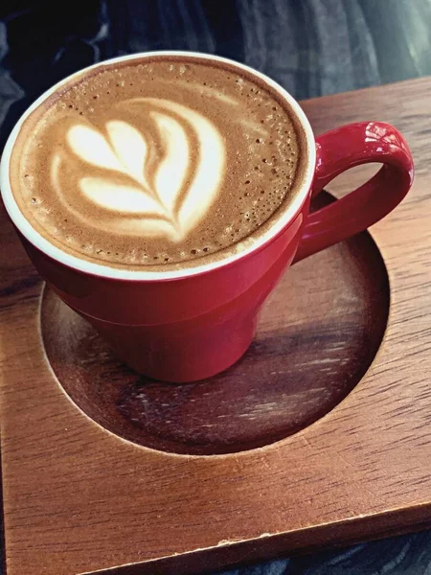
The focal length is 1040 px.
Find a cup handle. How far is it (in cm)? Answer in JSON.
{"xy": [365, 195], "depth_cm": 30.8}
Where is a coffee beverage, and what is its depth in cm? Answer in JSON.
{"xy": [159, 161], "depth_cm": 29.7}
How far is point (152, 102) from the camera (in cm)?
31.2
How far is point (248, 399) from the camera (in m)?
0.32
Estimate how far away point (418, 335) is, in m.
0.32
